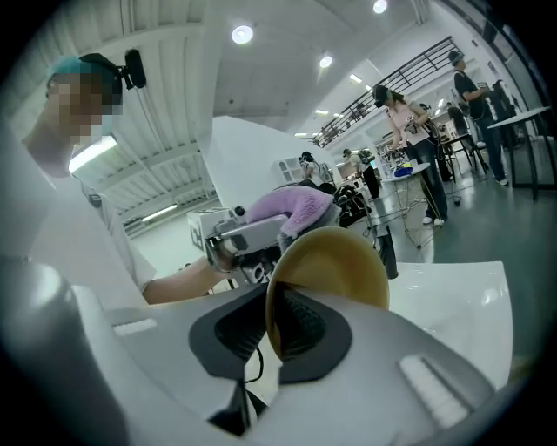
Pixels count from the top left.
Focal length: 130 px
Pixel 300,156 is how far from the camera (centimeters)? It's 364.9 cm away.
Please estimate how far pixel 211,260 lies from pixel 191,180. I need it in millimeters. Straight line: 4178 mm.
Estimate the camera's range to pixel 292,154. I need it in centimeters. Around 354.7 cm.
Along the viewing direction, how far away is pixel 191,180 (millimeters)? Roughly 3415 mm from the viewpoint.
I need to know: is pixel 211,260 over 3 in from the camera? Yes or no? Yes
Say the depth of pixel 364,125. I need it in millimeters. Estimated at 4078 mm.
